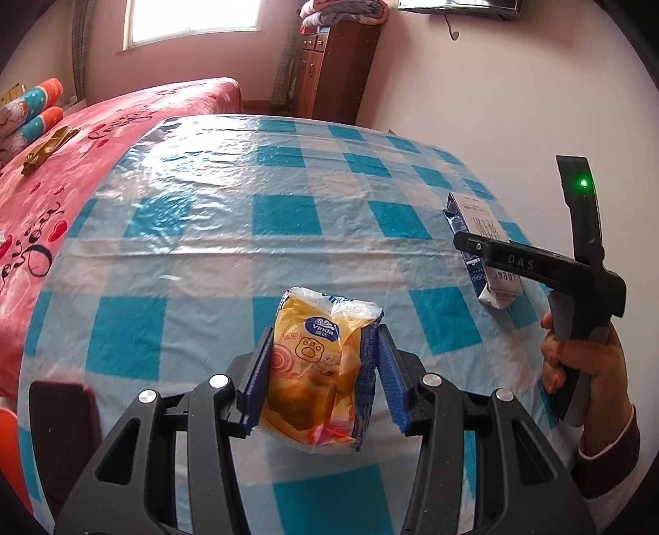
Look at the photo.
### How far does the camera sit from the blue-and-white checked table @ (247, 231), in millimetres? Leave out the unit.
190

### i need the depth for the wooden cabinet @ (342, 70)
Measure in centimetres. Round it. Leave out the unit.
119

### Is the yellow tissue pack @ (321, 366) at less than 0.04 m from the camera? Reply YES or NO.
NO.

